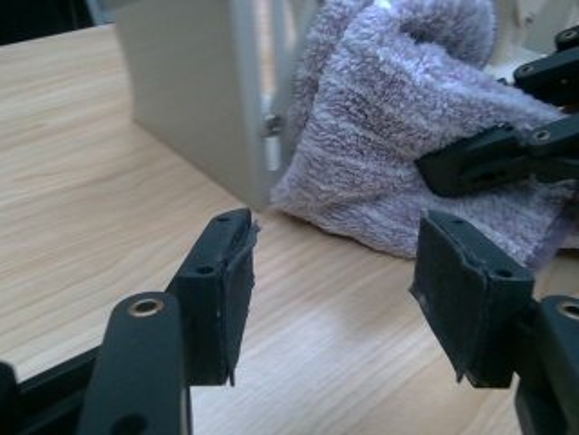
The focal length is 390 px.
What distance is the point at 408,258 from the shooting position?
0.182 m

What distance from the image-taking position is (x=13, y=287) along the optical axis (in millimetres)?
175

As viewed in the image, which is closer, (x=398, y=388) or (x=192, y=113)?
(x=398, y=388)

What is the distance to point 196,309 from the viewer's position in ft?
0.239

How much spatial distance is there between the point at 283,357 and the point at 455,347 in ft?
0.267

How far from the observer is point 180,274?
0.073 m

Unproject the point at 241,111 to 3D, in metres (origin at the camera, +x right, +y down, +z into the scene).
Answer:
(-0.021, -0.046, 0.172)

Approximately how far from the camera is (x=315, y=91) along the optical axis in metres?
0.169

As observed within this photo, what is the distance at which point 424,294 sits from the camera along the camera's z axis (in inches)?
3.82

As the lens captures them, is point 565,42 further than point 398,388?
Yes

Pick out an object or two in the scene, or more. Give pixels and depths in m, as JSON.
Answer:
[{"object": "rack panel", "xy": [185, 89], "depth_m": 0.200}, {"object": "towel", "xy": [384, 136], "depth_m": 0.160}]

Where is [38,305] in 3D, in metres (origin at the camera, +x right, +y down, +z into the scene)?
(-0.107, 0.037, 0.168)

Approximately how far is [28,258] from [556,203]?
238 millimetres

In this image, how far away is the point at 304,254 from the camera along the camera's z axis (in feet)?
0.606

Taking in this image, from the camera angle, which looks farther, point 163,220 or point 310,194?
point 163,220

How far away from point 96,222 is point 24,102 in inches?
6.39

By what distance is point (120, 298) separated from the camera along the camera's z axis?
6.67 inches

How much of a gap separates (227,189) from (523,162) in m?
0.142
